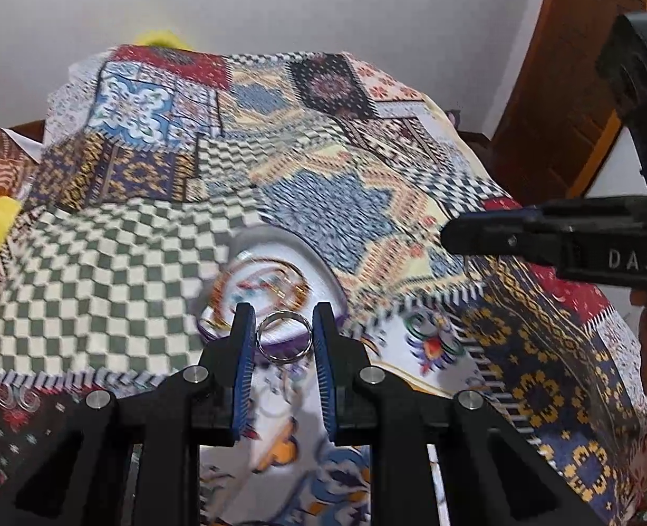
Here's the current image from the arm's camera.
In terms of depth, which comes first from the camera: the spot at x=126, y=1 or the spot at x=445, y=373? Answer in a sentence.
That's the spot at x=445, y=373.
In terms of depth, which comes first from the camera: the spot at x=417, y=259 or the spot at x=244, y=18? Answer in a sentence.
That's the spot at x=417, y=259.
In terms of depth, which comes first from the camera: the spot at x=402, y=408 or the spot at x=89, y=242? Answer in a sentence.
That's the spot at x=402, y=408.
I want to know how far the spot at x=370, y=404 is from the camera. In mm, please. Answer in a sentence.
It's about 77 millimetres away.
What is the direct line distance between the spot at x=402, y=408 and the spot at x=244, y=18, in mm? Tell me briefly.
Close to 1394 millimetres.
